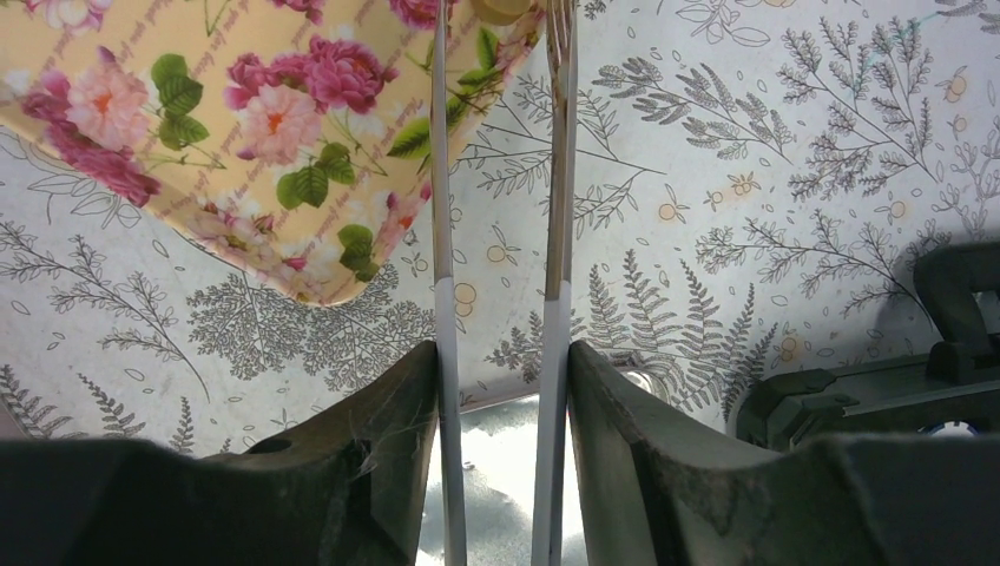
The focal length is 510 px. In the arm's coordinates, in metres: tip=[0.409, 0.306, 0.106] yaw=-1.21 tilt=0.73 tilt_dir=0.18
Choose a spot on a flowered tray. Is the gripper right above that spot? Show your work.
Flowered tray: at (237, 109)
Where the gripper would land: (471, 294)
Error right in the image ≈ -0.098 m
Error up in the image ≈ 0.084 m
Image right, in the arm's axes = (cos(yaw), sin(yaw)) = (cos(-1.21), sin(-1.21)) = (0.353, -0.936)
Image up, in the arm's axes = (-sin(yaw), cos(yaw)) = (0.936, 0.353)
Move = error right × image right + error up × image up = -0.098 × (0.353, -0.936) + 0.084 × (0.936, 0.353) = (0.044, 0.121) m
New position = tip + move = (0.409, 0.306) + (0.044, 0.121) = (0.453, 0.427) m
Distance to move = √(0.044² + 0.121²) = 0.129 m
Lined up (within 0.02 m)? 0.129 ≥ 0.02, so no
